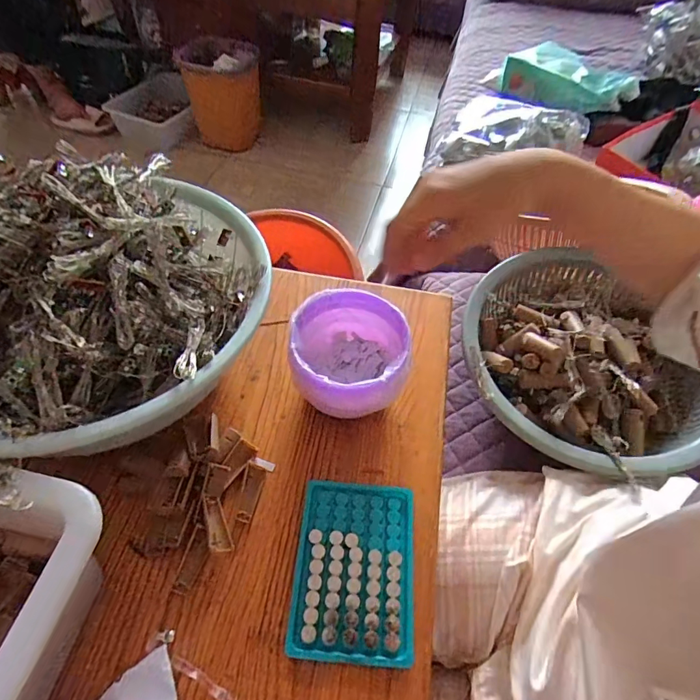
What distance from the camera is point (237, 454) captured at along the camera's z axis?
16.17 inches

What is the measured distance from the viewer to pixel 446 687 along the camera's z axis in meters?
0.385

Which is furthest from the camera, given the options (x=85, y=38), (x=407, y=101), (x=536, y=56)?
(x=407, y=101)

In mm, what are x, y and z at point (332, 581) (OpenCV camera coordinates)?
(-14, 185, 353)

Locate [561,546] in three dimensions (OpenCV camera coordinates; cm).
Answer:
(17.9, 16.7, 37.5)

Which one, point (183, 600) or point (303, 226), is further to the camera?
point (303, 226)

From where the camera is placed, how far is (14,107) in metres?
1.641

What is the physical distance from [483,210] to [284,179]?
1.389m

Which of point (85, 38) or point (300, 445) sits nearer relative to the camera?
point (300, 445)

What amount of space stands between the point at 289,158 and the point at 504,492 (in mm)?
1456

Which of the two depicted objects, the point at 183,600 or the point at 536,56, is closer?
the point at 183,600

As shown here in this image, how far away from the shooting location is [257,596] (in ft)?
1.157

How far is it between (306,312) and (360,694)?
30.5cm

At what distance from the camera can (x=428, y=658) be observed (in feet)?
1.109

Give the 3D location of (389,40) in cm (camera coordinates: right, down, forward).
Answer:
(15.9, -125.3, 178.7)

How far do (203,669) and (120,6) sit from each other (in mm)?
2103

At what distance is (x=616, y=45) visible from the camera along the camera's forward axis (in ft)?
3.882

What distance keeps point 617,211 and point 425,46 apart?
80.91 inches

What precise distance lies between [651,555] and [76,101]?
2076mm

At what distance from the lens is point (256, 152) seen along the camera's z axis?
161.8 cm

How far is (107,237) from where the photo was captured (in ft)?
1.130

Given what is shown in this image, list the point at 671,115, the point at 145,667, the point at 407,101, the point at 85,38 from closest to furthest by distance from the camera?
the point at 145,667, the point at 671,115, the point at 85,38, the point at 407,101

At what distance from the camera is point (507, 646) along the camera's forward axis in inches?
14.77
